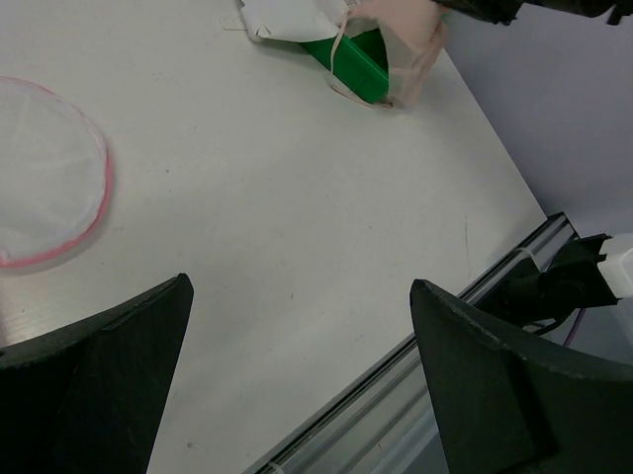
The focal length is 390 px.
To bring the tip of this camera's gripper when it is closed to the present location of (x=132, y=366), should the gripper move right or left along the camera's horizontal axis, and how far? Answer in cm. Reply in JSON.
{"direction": "left", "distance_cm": 4.3}

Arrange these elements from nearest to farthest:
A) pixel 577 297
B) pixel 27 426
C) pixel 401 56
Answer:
1. pixel 27 426
2. pixel 577 297
3. pixel 401 56

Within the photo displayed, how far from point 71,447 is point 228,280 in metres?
0.30

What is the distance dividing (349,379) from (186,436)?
169 mm

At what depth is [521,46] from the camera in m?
0.68

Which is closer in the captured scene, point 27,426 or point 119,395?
point 27,426

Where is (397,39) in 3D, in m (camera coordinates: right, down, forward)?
(0.111, -0.270, 0.518)

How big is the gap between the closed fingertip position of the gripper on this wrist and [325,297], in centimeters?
28.1

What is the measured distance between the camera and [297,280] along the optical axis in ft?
1.36

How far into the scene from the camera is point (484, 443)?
8.6 cm

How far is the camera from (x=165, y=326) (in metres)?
0.12

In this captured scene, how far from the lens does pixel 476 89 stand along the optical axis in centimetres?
76.3

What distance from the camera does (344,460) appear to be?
0.37m

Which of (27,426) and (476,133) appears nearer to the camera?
(27,426)

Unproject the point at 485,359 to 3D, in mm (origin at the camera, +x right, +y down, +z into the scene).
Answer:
(38, 27, 85)

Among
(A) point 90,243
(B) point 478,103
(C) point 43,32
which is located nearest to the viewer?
(A) point 90,243

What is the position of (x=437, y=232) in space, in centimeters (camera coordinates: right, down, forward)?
(17.4, -1.0, 55.0)

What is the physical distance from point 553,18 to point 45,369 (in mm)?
814

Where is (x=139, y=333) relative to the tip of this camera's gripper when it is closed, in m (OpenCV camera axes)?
(-0.043, 0.008, -0.042)

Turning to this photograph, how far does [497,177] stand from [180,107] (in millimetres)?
535

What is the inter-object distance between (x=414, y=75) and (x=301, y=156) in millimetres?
213

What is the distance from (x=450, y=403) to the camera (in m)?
0.11

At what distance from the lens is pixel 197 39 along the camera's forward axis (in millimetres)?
459

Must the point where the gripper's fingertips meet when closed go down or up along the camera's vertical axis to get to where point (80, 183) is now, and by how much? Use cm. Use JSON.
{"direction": "up", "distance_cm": 6.8}

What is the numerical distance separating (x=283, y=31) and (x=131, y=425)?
48.6 cm

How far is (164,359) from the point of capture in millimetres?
124

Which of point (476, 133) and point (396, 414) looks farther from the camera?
point (476, 133)
